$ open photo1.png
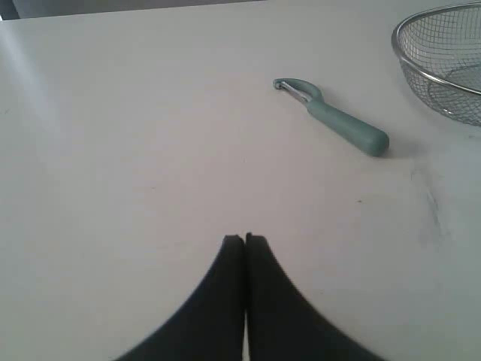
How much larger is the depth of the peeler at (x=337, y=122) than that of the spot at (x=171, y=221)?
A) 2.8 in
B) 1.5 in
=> A
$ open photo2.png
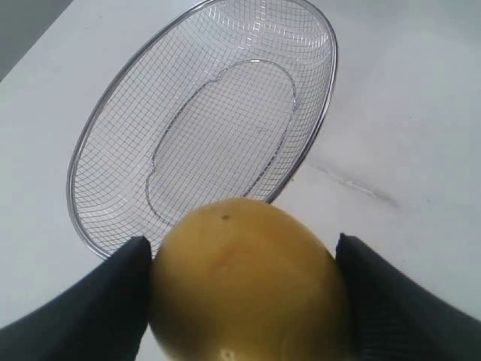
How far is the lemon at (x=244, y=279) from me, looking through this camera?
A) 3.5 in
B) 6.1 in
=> A
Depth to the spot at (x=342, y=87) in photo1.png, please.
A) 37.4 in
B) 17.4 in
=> B
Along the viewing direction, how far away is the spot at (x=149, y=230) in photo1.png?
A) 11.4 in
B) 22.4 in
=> A
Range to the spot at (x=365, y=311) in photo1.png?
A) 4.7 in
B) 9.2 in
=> B
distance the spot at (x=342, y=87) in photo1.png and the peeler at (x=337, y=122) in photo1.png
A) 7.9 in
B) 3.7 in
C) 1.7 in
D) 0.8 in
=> B
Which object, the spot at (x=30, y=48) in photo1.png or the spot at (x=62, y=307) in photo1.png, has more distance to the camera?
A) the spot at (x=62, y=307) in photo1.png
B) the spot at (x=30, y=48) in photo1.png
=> B
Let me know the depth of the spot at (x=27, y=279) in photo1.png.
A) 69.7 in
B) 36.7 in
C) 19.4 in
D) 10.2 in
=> D
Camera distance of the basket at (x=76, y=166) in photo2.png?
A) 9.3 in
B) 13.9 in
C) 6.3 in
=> B
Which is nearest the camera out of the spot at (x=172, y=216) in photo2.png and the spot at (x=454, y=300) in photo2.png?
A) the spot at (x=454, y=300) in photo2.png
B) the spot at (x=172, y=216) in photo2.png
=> A
